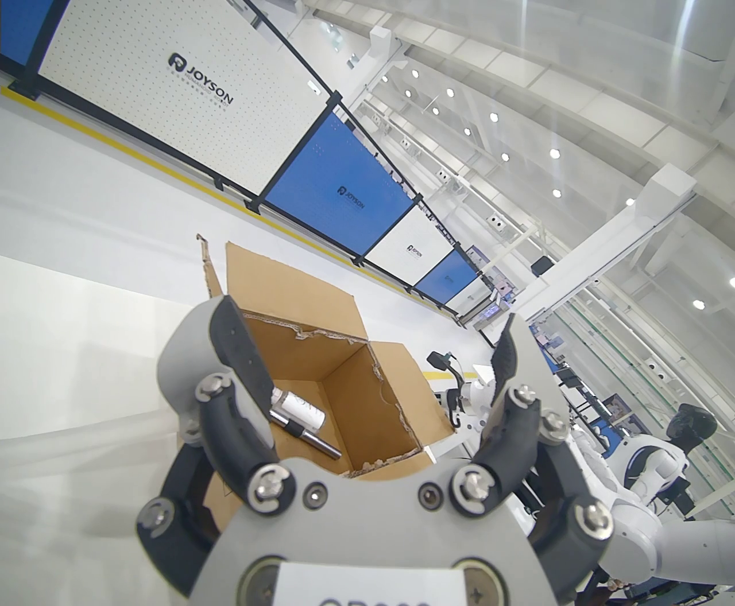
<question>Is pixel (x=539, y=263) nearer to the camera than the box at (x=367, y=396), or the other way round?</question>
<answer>The box at (x=367, y=396).</answer>
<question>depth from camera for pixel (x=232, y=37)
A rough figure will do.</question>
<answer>5 feet.</answer>
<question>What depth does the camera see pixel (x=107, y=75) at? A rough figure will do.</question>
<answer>5 feet.</answer>
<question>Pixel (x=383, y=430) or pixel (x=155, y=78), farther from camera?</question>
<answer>Pixel (x=155, y=78).</answer>
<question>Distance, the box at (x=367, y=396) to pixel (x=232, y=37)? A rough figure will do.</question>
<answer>7 feet.</answer>
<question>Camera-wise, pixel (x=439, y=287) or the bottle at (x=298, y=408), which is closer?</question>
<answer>The bottle at (x=298, y=408).</answer>
